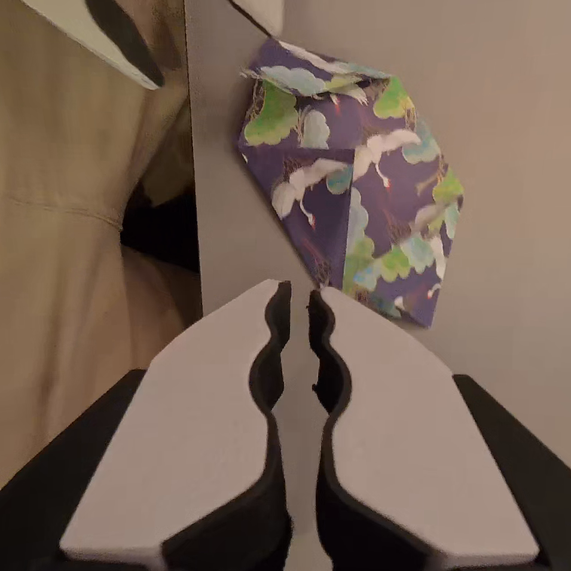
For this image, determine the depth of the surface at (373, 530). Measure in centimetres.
Approximately 6.3 cm.
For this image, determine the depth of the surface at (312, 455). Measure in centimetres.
Approximately 18.1 cm.
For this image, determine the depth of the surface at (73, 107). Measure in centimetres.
Approximately 21.6 cm.
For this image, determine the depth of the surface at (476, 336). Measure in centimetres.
Approximately 19.2 cm.
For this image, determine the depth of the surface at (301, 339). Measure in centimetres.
Approximately 19.0 cm.
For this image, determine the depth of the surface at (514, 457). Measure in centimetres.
Approximately 7.3 cm.
